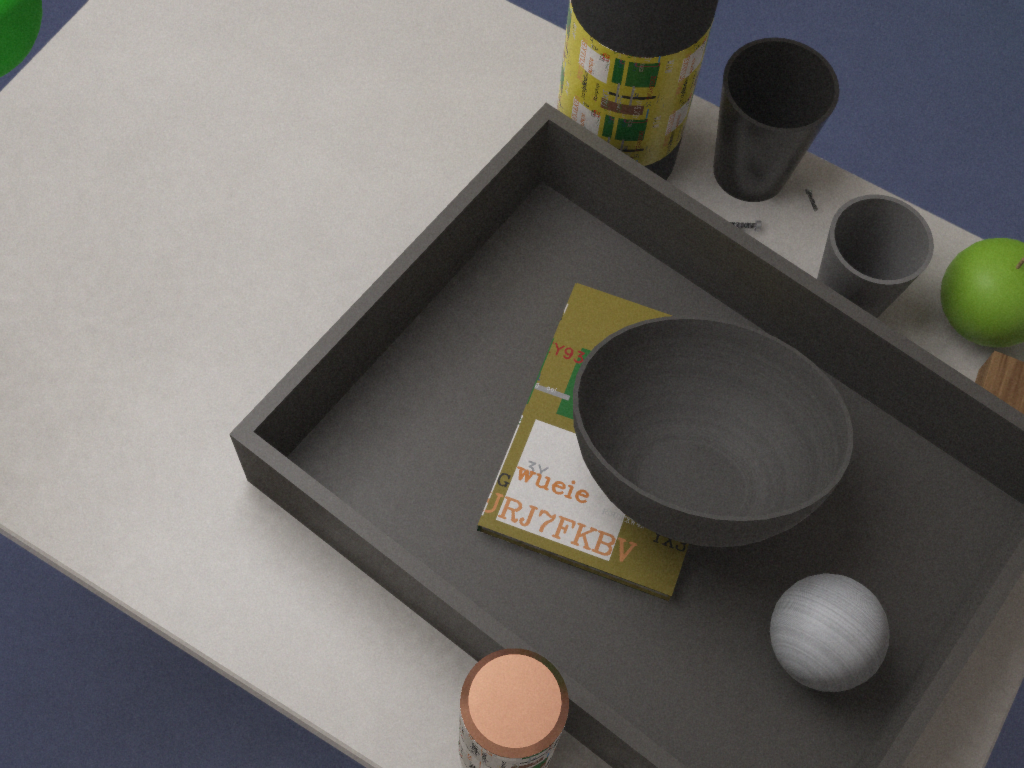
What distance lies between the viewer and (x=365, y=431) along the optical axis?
2.751ft

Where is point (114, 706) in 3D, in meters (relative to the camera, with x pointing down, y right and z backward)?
(0.335, -0.412, -1.377)

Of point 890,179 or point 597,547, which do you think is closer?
point 597,547

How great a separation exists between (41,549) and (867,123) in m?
1.27

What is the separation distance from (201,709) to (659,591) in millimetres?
749

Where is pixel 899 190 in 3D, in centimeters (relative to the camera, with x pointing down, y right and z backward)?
(-24.6, 49.3, -169.0)

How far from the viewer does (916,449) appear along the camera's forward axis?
84.9cm

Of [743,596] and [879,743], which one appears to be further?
[743,596]

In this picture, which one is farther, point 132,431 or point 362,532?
point 132,431

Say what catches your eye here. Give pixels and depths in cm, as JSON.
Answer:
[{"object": "bowl", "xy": [709, 429], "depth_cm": 83.2}, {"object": "ball", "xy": [829, 632], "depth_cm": 73.0}]

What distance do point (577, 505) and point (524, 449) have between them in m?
0.05

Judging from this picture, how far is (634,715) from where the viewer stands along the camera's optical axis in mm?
770

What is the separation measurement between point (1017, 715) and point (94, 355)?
3.439ft

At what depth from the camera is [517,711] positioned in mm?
639

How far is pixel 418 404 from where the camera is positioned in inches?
33.39

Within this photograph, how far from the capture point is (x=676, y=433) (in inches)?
32.64

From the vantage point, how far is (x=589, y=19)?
777mm

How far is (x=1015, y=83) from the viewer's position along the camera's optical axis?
1.77m
